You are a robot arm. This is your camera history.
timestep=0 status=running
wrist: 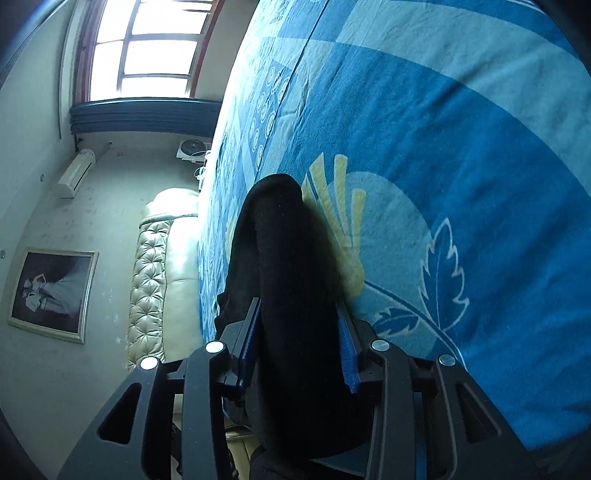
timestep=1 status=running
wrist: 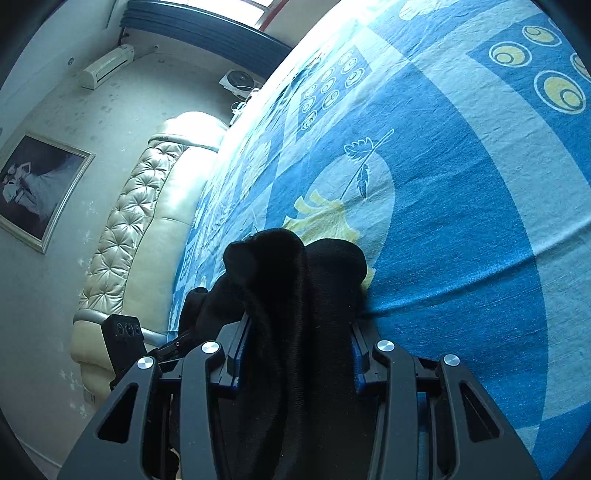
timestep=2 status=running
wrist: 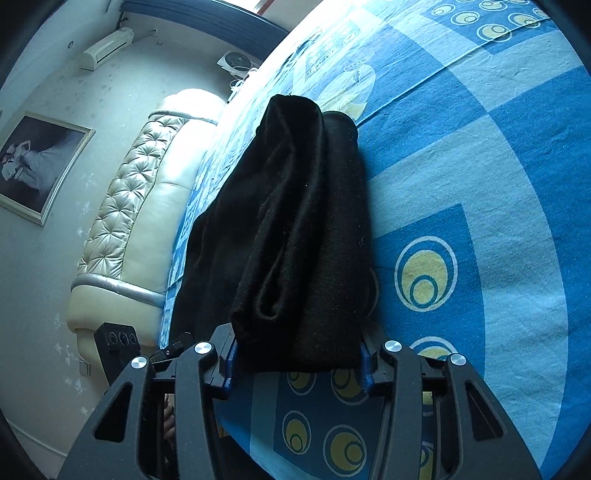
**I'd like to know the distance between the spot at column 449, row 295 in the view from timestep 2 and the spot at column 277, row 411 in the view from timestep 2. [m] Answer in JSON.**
{"estimate_m": 0.145}

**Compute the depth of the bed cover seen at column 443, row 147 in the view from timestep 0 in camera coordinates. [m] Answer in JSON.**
{"estimate_m": 0.060}

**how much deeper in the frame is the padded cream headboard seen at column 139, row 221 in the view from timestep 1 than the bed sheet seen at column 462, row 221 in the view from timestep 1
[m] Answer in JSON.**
{"estimate_m": 0.937}

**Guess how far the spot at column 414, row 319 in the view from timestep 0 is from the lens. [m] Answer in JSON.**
{"estimate_m": 0.072}

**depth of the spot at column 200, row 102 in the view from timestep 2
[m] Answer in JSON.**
{"estimate_m": 1.344}

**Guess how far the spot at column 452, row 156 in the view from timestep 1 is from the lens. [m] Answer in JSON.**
{"estimate_m": 0.087}

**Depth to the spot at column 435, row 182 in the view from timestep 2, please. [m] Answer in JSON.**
{"estimate_m": 0.099}

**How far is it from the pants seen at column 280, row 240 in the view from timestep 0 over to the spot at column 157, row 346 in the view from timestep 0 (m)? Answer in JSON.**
{"estimate_m": 1.382}

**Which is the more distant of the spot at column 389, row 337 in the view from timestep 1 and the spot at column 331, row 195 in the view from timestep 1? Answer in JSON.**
{"estimate": "spot at column 331, row 195 in the view from timestep 1"}

